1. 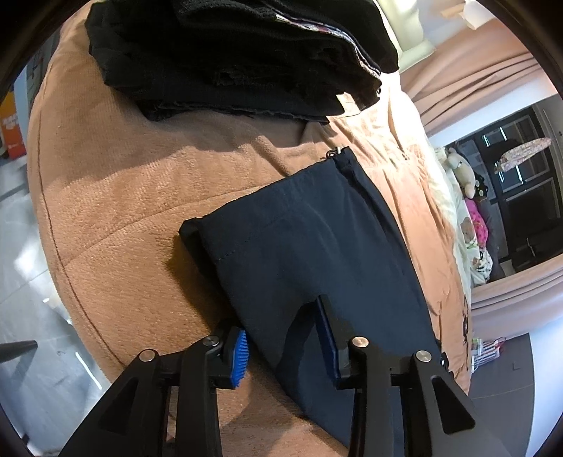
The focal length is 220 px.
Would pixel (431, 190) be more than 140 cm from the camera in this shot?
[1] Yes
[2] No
2
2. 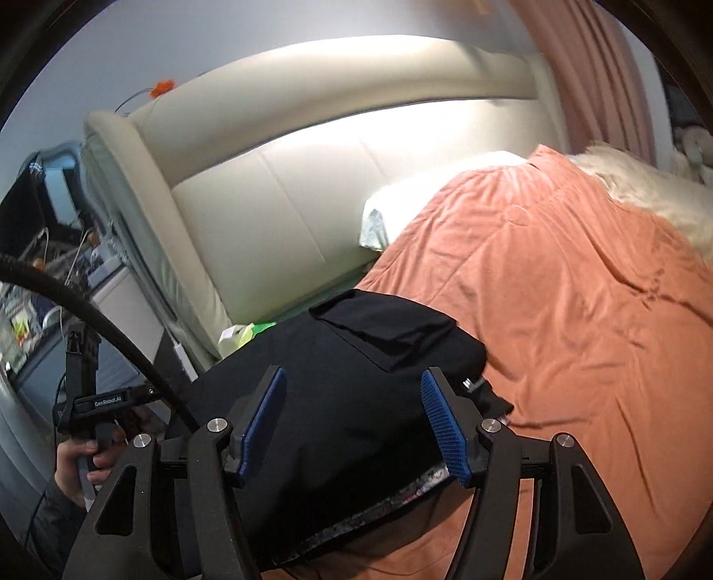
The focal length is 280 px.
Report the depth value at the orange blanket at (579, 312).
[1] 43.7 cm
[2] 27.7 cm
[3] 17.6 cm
2
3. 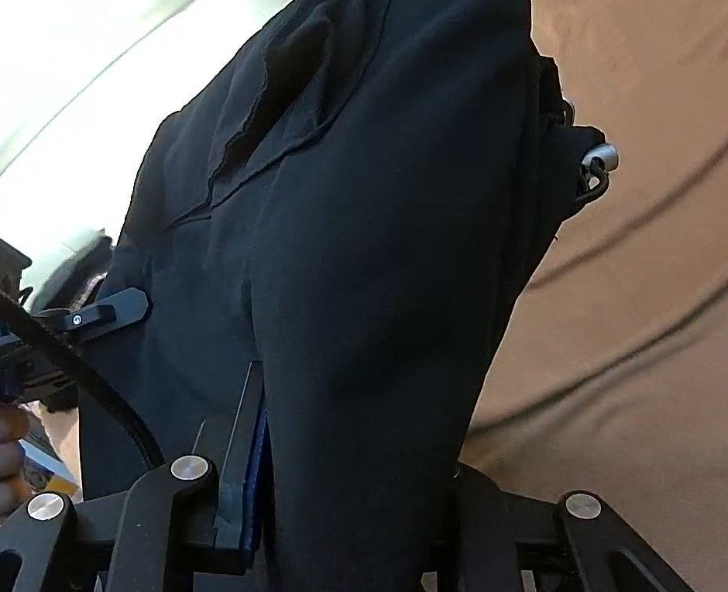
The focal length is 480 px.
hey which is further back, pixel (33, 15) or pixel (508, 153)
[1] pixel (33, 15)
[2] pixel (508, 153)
1
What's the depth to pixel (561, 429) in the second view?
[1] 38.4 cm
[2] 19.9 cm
2
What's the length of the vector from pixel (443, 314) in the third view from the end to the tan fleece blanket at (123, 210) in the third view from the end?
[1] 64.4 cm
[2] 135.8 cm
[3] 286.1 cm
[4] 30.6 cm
1
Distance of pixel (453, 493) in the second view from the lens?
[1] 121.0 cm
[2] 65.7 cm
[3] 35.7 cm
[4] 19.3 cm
4
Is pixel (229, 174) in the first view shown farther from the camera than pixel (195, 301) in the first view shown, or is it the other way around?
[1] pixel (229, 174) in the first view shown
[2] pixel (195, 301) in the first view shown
1
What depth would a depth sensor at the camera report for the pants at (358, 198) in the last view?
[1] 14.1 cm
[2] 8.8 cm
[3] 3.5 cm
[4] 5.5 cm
2
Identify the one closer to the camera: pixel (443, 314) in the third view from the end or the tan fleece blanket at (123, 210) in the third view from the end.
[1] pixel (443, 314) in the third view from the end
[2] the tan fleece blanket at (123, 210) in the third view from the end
2
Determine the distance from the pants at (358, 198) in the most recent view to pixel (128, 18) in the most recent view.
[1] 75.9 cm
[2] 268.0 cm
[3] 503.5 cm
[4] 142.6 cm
4
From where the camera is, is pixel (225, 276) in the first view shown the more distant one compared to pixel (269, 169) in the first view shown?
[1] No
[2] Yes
1
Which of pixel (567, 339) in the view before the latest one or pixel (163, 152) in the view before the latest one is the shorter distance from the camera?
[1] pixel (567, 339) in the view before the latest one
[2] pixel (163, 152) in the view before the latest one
1
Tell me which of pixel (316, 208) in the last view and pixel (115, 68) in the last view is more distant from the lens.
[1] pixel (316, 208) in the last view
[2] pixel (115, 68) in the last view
2
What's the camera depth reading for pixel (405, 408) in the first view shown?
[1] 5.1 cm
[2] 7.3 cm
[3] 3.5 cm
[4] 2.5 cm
1
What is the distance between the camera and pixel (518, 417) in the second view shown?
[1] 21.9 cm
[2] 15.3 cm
1
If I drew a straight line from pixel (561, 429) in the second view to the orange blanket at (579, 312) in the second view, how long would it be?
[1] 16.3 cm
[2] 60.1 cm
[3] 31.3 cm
1
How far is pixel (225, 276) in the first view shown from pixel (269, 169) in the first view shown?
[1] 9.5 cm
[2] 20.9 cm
1
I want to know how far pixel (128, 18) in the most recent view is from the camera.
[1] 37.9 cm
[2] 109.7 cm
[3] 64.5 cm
2
